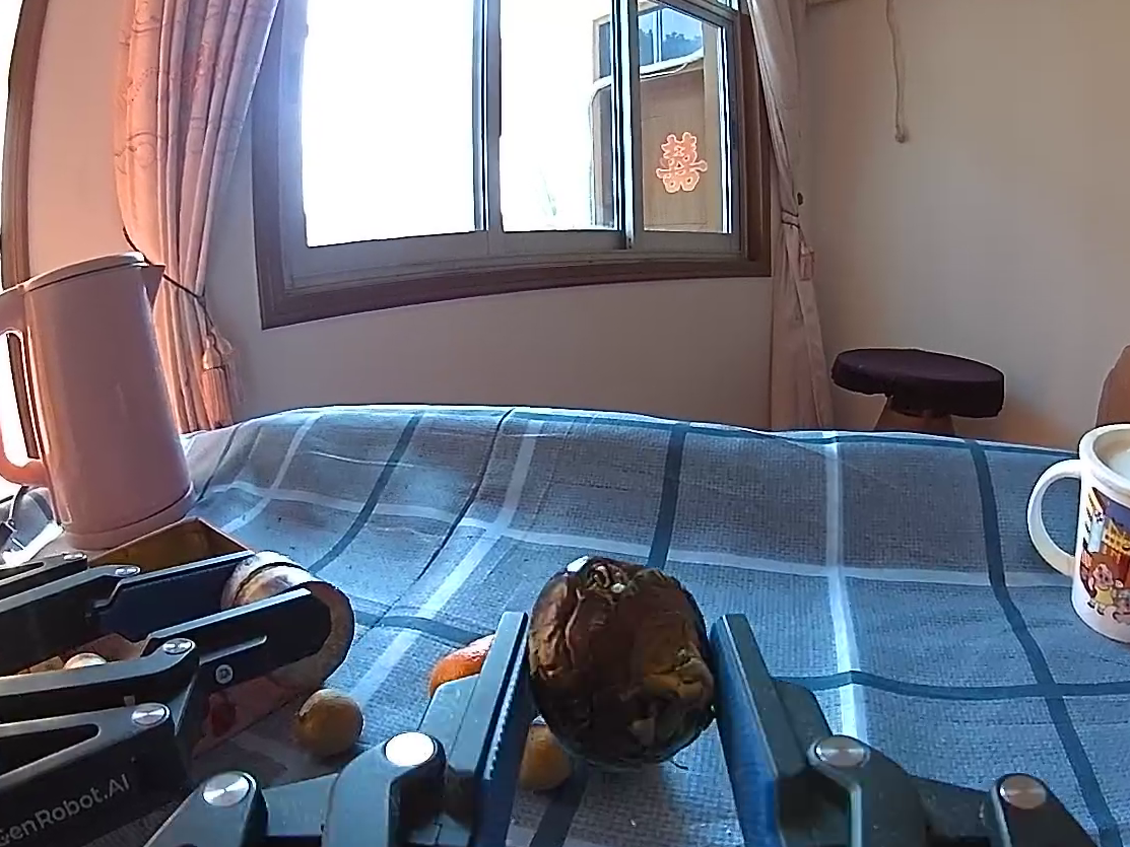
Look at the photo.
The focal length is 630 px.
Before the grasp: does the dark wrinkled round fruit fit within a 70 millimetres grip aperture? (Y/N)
Y
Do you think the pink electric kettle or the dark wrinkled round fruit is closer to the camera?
the dark wrinkled round fruit
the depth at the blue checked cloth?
245 millimetres
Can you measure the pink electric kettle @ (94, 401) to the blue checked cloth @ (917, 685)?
579 millimetres
